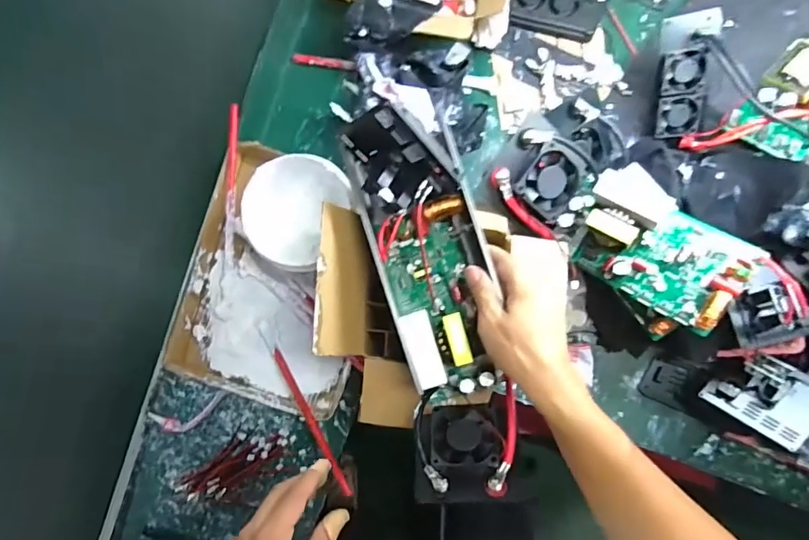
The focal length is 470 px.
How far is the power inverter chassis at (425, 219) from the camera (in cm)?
44.5
